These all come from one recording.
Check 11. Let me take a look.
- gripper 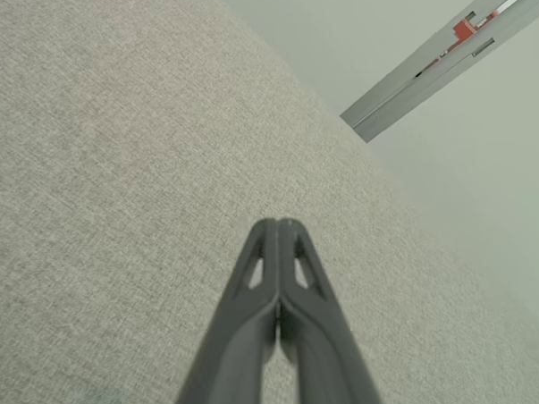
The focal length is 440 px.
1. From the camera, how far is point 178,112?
0.256m
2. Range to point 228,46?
0.348m
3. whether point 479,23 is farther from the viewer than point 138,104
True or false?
true
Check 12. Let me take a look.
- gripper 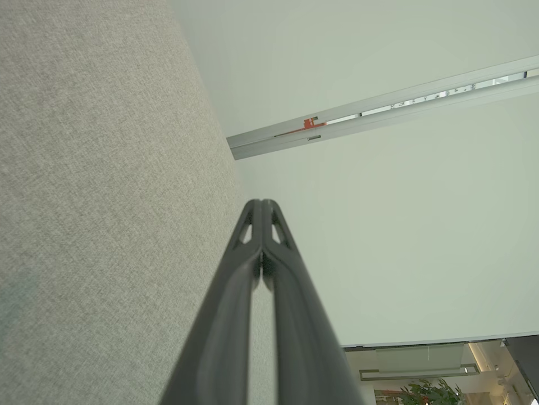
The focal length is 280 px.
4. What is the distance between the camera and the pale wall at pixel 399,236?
0.870m
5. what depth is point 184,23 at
0.608m
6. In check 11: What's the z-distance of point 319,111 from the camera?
0.405m
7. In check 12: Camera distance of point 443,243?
0.865m
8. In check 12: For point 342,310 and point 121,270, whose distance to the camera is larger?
point 342,310
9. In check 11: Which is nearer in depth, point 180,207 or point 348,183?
point 180,207
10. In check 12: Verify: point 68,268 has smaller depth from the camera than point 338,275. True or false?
true
